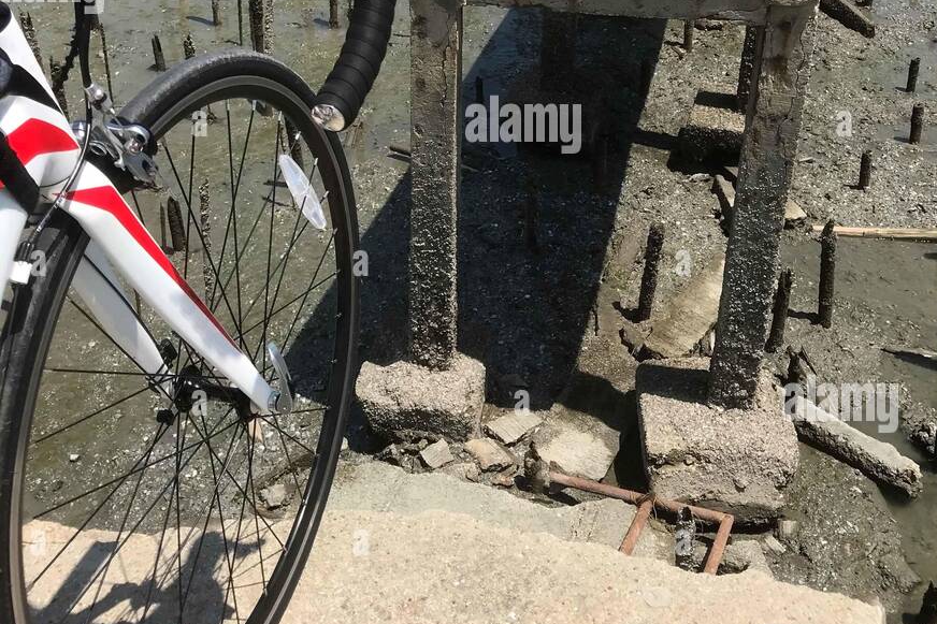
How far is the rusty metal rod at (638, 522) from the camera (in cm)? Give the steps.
Endpoints: (651, 497), (623, 554)
Physical size ≈ 25.6 cm
Size in the image = √((651 − 623)² + (554 − 497)²) = 64 px
Focal length ≈ 960 px
Depth = focal length × physical size ÷ size in the image = 960 × 25.6 ÷ 64 = 384.0 cm
